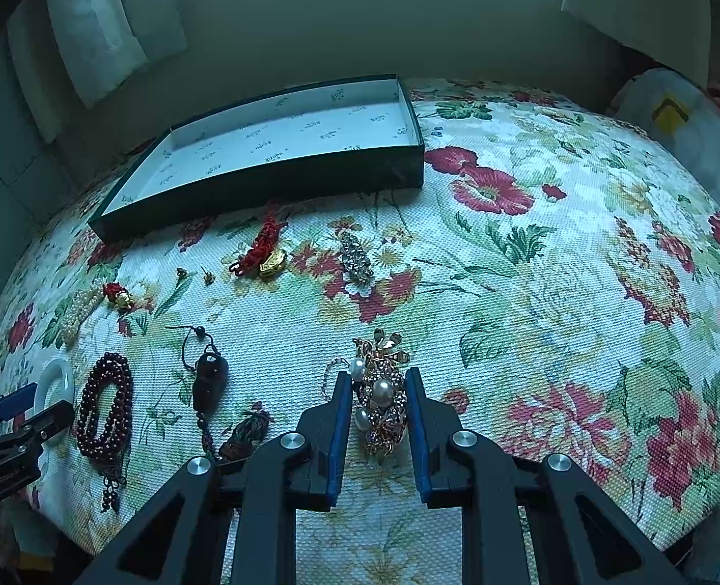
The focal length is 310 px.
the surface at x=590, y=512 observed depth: 43 millimetres
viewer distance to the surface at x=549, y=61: 425 millimetres
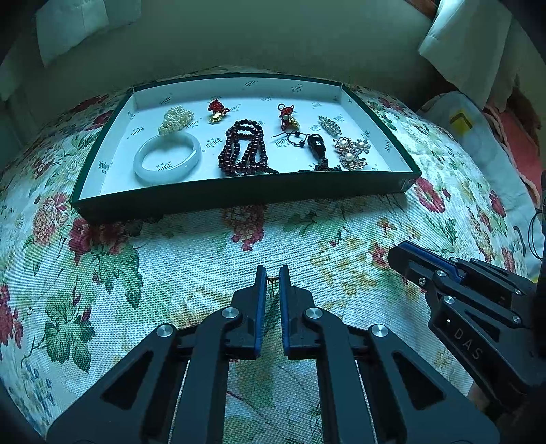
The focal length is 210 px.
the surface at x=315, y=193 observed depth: 175 millimetres
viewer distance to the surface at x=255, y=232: 158 millimetres
